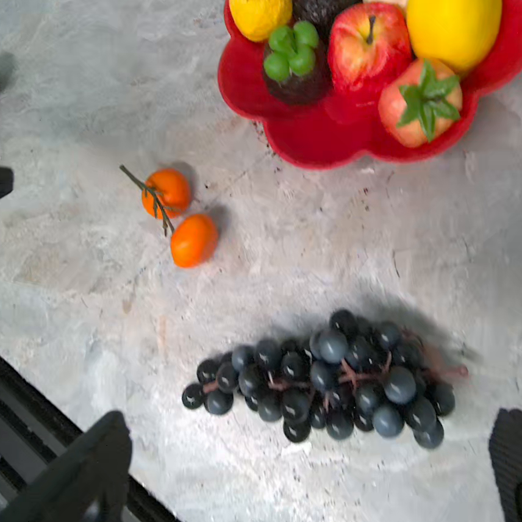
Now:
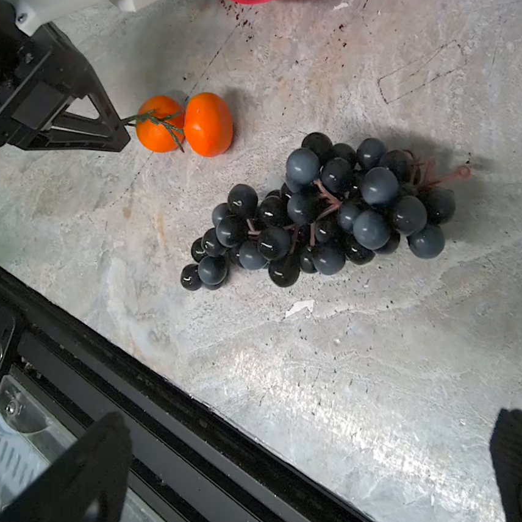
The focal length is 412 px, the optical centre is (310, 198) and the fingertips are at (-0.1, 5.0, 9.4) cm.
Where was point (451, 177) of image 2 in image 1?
[452, 373]
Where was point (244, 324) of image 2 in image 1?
[239, 452]
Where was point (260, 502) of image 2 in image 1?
out of view
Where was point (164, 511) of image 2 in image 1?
out of view
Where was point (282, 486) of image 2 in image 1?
out of view
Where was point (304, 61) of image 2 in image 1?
[328, 211]
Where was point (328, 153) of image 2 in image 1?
[353, 331]
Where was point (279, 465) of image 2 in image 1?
out of view
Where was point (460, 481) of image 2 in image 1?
out of view
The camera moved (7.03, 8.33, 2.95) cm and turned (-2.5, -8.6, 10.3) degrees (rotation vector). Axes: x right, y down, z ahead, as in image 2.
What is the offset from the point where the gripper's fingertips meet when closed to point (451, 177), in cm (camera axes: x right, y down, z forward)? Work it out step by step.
Match in image 1: (452, 373)
Lens distortion: small, but non-square pixels can throw off triangulation
Depth ≈ 21.9 cm
Right of the camera = (x - centre x) × depth / focal length = (451 - 310) × 21.9 / 412 = 7.5 cm
Down from the camera = (y - centre y) × depth / focal length = (177 - 198) × 21.9 / 412 = -1.1 cm
From the fingertips = (right, down, depth) - fingertips = (7.5, -1.1, 21.9) - (-0.1, 5.0, 9.4) = (7.6, -6.1, 12.5) cm
Between the fingers? no
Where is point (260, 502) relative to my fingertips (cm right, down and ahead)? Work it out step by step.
Match in image 1: out of view, so can't triangulate
Depth ≈ 25.4 cm
Right of the camera ≈ -3.1 cm
Down from the camera ≈ 17.6 cm
From the fingertips = (right, down, depth) - fingertips = (-3.1, 17.6, 25.4) - (-0.1, 5.0, 9.4) = (-3.0, 12.6, 16.0) cm
Between the fingers? no
